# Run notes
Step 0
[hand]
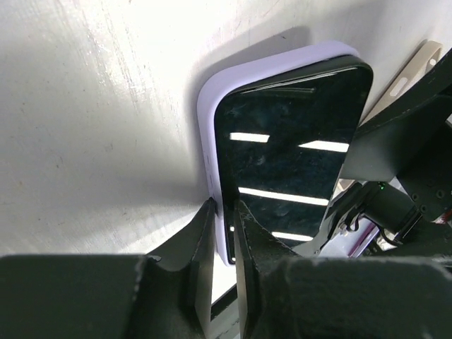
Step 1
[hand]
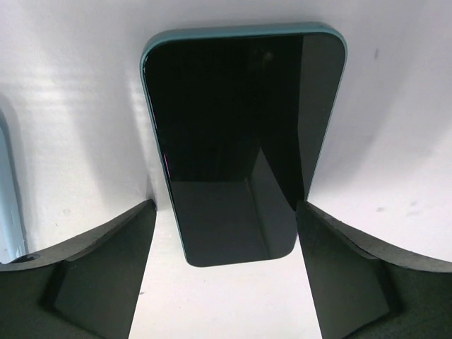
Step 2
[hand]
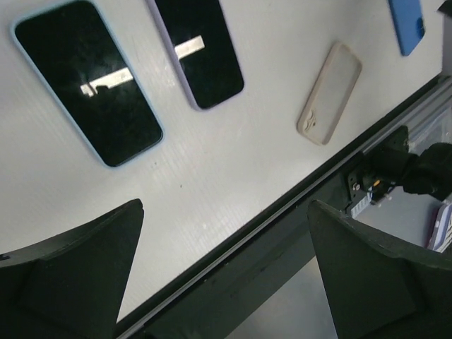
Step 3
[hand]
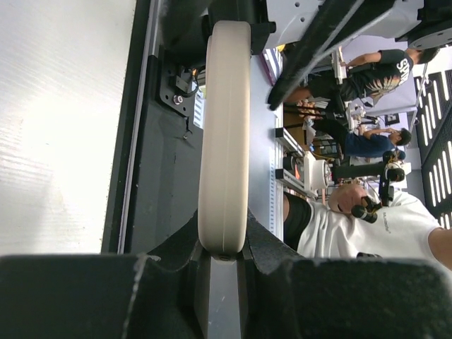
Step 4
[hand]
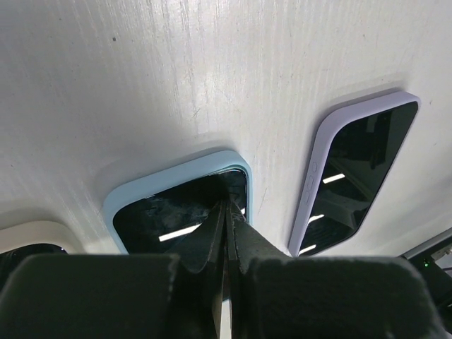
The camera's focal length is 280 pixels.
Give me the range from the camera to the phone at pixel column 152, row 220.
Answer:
13.6 centimeters.
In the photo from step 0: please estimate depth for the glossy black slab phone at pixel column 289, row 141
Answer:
12.2 centimeters.
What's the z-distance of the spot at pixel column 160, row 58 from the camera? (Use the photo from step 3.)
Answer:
38.0 centimeters.
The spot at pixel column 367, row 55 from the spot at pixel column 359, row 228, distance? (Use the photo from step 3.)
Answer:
245.0 centimeters.
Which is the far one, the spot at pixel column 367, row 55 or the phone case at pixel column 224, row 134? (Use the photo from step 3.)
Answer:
The spot at pixel column 367, row 55.
